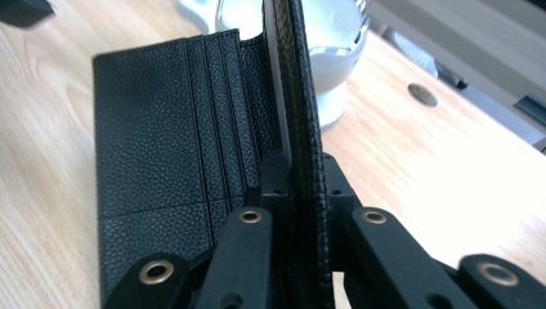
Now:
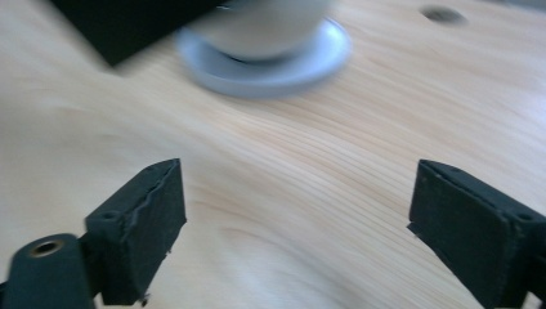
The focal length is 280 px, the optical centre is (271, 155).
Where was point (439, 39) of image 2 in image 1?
[414, 115]
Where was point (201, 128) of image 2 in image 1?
hidden
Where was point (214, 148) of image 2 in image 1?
hidden
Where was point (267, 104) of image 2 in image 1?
hidden
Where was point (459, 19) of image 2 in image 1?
[431, 101]
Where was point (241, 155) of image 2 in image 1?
hidden
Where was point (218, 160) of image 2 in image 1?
hidden
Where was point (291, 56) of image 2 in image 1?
hidden
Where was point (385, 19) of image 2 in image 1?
[377, 83]
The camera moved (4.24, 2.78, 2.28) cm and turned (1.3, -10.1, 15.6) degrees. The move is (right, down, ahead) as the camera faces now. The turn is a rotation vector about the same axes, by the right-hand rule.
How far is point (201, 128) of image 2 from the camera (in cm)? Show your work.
Same point in image 1: hidden, so can't triangulate
Depth ≈ 21.1 cm
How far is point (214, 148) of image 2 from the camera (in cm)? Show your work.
Same point in image 1: hidden, so can't triangulate
Depth ≈ 19.8 cm
